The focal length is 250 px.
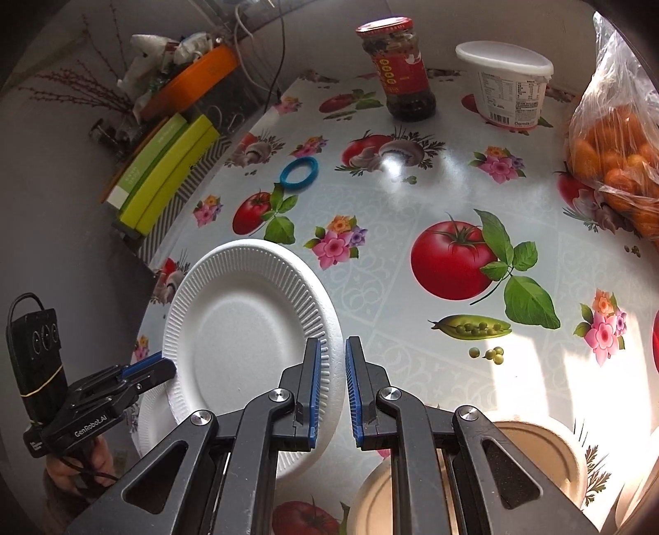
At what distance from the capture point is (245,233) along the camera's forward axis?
29.6cm

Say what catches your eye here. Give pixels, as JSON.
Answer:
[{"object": "black cable", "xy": [89, 475]}]

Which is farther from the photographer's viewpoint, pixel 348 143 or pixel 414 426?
pixel 348 143

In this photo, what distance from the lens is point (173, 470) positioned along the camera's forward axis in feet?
0.152

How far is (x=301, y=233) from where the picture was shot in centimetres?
25.3

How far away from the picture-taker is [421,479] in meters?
0.042

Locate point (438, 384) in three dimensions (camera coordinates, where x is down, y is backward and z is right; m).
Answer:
(0.069, -0.146, 0.072)

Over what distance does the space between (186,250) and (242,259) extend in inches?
9.50

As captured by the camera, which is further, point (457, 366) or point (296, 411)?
point (457, 366)

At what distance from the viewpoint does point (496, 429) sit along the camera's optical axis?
5.4cm

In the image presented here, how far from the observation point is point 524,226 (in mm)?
157

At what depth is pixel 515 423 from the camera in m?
0.080

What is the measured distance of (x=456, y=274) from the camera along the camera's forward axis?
0.561 ft

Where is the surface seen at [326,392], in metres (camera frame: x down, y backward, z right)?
(0.056, -0.118, -0.001)

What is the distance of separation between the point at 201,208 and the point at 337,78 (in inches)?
15.05

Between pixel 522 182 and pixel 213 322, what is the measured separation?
0.966ft

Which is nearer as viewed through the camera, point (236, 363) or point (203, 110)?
point (236, 363)

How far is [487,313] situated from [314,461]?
0.144 metres
